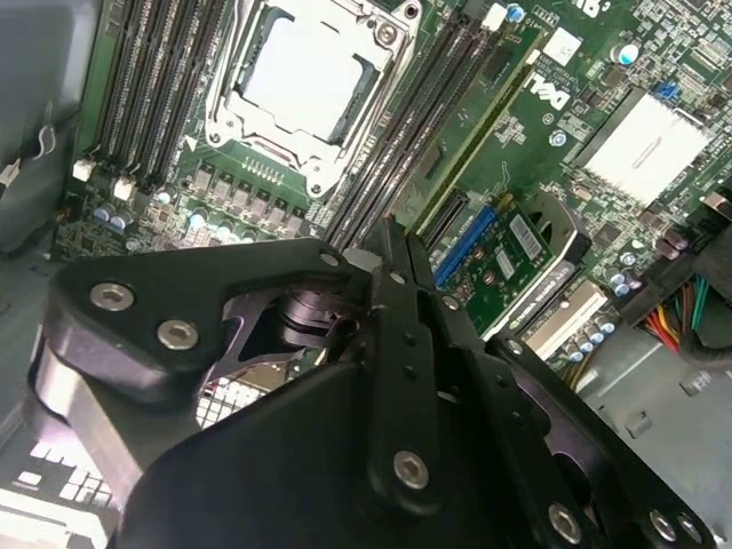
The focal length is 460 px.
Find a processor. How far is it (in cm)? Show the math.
Location: (304, 79)
Endpoints: (280, 126), (328, 30)
Apparent span = √((328 - 280)² + (126 - 30)²) = 107 px
Actual span ≈ 4.7 cm
Depth = focal length × actual span / apparent span = 460 × 4.7 / 107 = 20.2 cm
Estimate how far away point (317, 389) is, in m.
0.081
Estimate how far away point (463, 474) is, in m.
0.077
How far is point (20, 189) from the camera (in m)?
0.203
